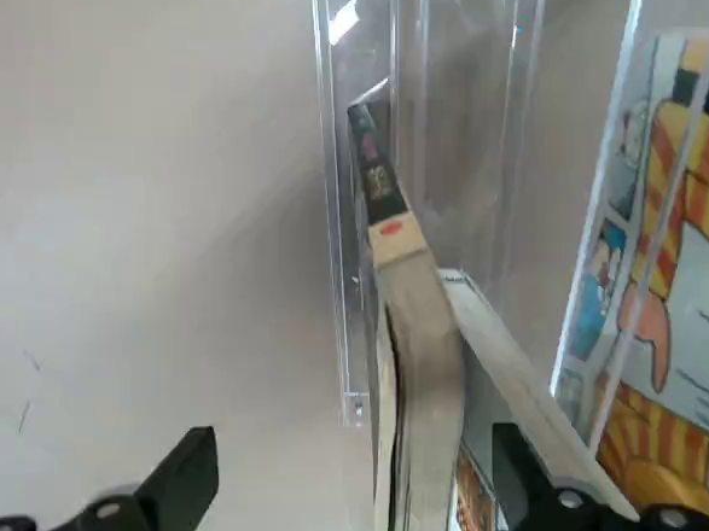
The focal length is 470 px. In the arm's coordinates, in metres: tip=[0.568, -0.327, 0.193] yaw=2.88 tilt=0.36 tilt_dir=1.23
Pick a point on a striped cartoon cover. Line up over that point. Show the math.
Striped cartoon cover: at (697, 275)
Where the gripper would land: (380, 220)
Error right in the image ≈ 0.081 m
Error up in the image ≈ 0.068 m, after correcting for the viewing angle (in raw pixels, the point is below the landing spot)
Image right, in the arm's axes = (cos(yaw), sin(yaw)) = (cos(2.88), sin(2.88)) = (-0.966, 0.259)
Image up, in the arm's axes = (-sin(yaw), cos(yaw)) = (-0.259, -0.966)
Move = error right * image right + error up * image up = 0.081 * (-0.966, 0.259) + 0.068 * (-0.259, -0.966) = (-0.096, -0.045) m
New position = tip + move = (0.568, -0.327) + (-0.096, -0.045) = (0.472, -0.372) m
Length of the move = sqrt((-0.096)^2 + (-0.045)^2) = 0.106 m
Already lined up (within 0.02 m)? 0.106 >= 0.02, so no
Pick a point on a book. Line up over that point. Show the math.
Book: at (407, 321)
Where the gripper would land: (380, 220)
Error right in the image ≈ 0.015 m
Error up in the image ≈ 0.060 m, after correcting for the viewing angle (in raw pixels, the point is below the landing spot)
Image right, in the arm's axes = (cos(yaw), sin(yaw)) = (cos(2.88), sin(2.88)) = (-0.966, 0.259)
Image up, in the arm's axes = (-sin(yaw), cos(yaw)) = (-0.259, -0.966)
Move = error right * image right + error up * image up = 0.015 * (-0.966, 0.259) + 0.060 * (-0.259, -0.966) = (-0.030, -0.054) m
New position = tip + move = (0.568, -0.327) + (-0.030, -0.054) = (0.538, -0.381) m
Length of the move = sqrt((-0.030)^2 + (-0.054)^2) = 0.062 m
Already lined up (within 0.02 m)? 0.062 >= 0.02, so no
